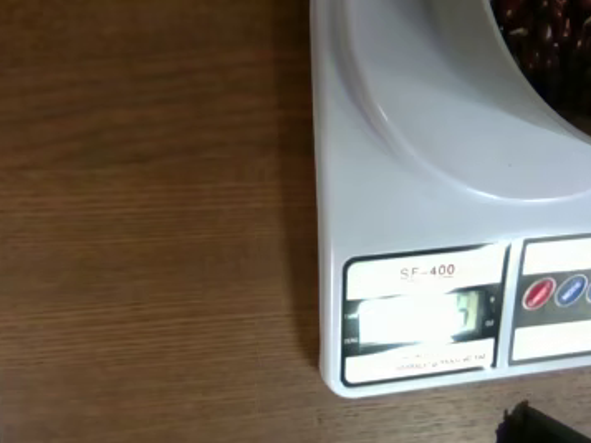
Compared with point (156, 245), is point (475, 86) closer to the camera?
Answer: Yes
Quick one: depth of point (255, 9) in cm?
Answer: 20.4
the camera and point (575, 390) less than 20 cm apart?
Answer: No
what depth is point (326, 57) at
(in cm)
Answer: 19.1
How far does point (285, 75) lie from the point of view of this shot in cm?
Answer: 21.0
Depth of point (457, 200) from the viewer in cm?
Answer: 20.7
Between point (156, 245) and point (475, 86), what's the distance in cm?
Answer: 12.7
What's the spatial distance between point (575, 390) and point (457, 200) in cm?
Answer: 12.6
